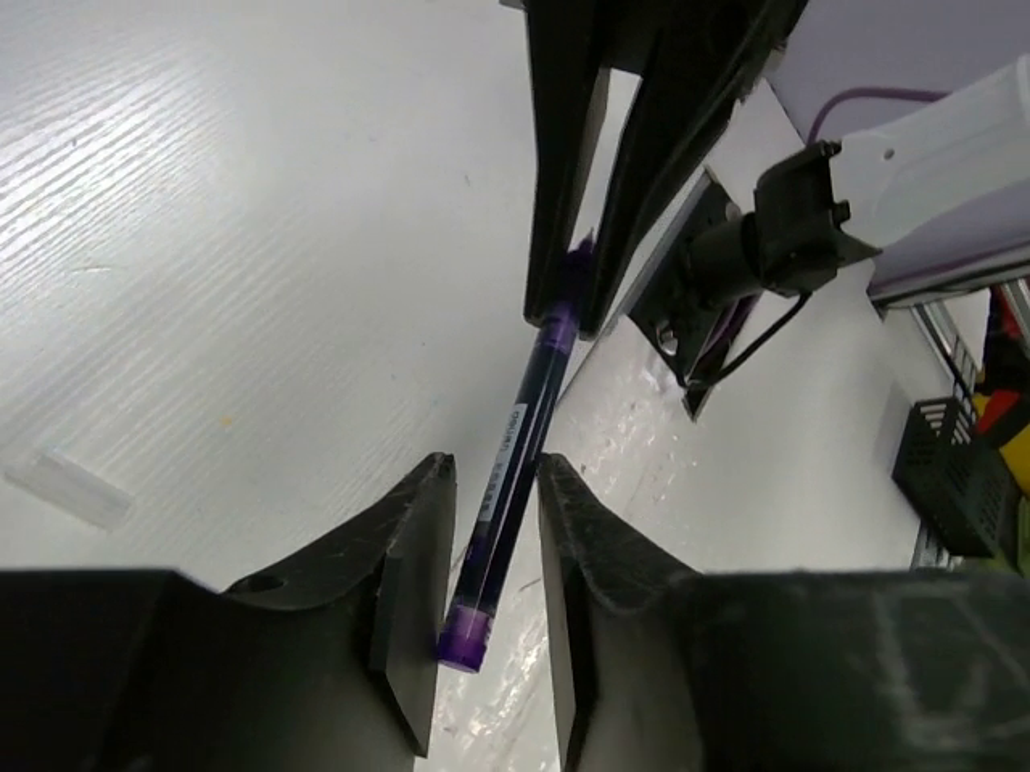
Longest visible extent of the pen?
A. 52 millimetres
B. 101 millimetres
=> B.
